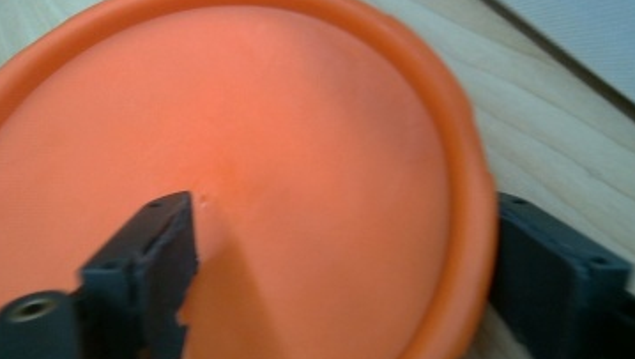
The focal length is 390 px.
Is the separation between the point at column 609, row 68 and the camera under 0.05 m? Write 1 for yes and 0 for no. 0
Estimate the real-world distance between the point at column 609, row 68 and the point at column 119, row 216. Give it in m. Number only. 0.148
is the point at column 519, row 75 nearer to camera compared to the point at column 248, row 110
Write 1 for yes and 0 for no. 0
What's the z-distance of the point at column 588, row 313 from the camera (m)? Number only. 0.062
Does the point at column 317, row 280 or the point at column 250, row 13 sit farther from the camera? point at column 250, row 13
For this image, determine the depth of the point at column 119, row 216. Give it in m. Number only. 0.094
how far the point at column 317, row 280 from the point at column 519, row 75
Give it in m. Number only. 0.103
